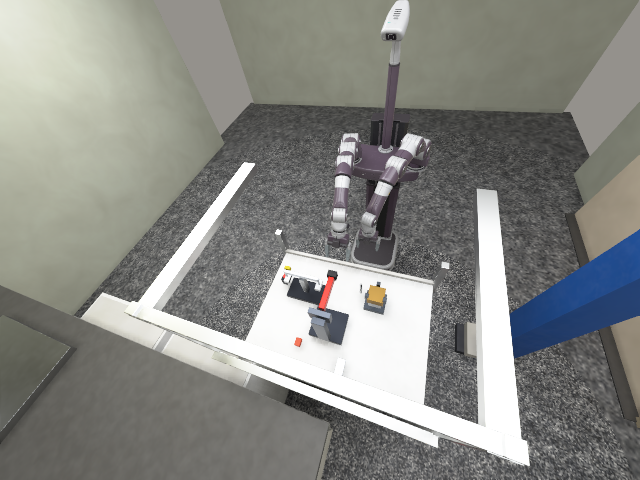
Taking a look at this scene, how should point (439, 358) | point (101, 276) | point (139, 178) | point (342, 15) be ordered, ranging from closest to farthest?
point (439, 358), point (101, 276), point (139, 178), point (342, 15)

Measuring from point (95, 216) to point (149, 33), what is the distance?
2139 millimetres

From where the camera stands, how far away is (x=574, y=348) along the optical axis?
71.49 inches

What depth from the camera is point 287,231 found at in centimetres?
283.4

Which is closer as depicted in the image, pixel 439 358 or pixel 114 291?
pixel 439 358

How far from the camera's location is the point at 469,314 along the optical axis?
204.9 cm

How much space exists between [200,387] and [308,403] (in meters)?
0.999

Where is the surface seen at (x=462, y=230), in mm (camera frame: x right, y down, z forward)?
(1498, -100, 2537)

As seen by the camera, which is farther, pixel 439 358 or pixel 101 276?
pixel 101 276

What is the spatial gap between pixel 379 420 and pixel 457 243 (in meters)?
2.069

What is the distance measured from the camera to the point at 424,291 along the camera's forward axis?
4.430 ft

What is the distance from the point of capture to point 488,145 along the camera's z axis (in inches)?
128.14

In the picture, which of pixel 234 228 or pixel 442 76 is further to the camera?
pixel 442 76

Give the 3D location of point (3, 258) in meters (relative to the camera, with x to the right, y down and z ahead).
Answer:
(-2.632, 0.154, 2.006)

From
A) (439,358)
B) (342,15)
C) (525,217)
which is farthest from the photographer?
(342,15)

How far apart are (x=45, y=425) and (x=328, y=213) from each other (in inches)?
100.60

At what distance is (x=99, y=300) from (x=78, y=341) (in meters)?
0.303

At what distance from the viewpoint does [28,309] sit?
5.009 ft

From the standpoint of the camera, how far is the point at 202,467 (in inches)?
38.20

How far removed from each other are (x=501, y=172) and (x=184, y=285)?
12.817 feet

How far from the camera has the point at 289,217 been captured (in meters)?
2.959

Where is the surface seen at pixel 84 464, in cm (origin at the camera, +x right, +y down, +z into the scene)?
(-100.1, 95.4, 102.6)

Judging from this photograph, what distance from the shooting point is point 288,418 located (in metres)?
1.027
